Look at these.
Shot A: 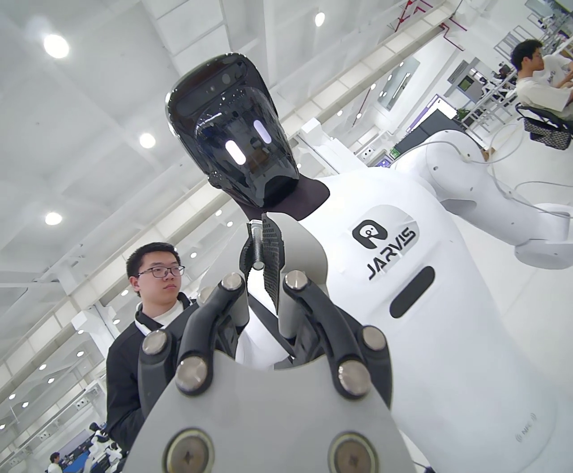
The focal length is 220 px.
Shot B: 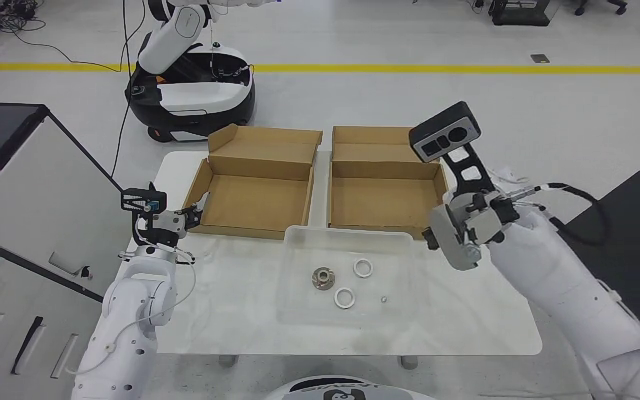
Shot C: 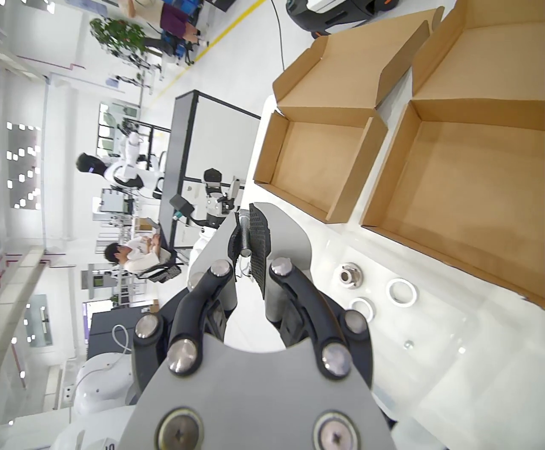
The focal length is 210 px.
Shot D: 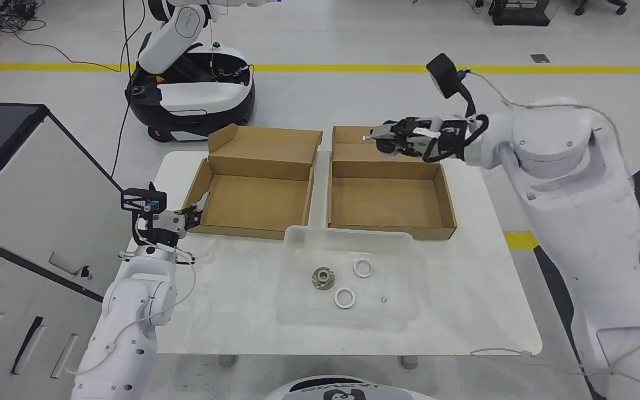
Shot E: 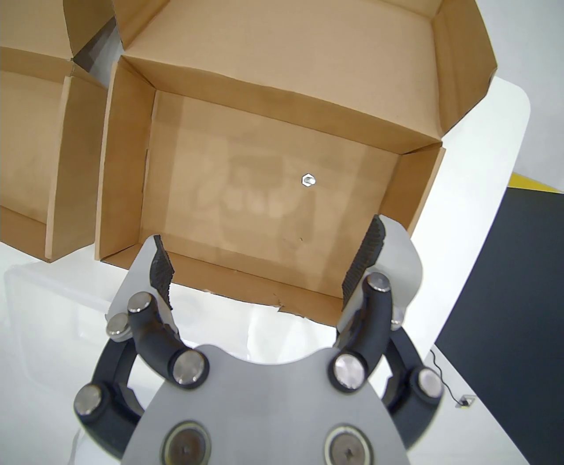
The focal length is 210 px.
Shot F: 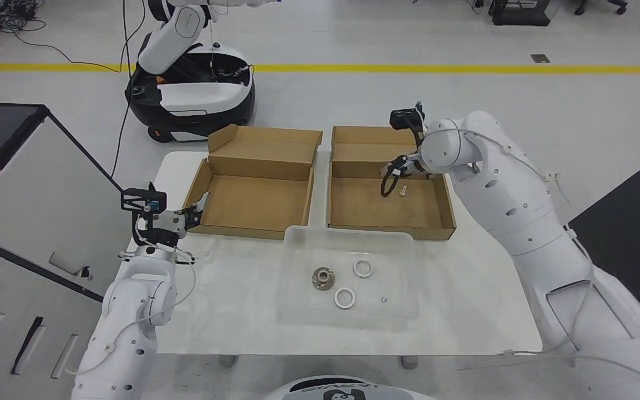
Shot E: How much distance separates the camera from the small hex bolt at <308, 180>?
I'd estimate 0.26m.
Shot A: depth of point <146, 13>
Maybe 2.14m.
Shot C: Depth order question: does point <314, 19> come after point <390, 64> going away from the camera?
Yep.
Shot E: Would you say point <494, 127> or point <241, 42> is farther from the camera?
My answer is point <494, 127>.
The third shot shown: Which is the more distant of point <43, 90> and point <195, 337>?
Point <43, 90> is the farther one.
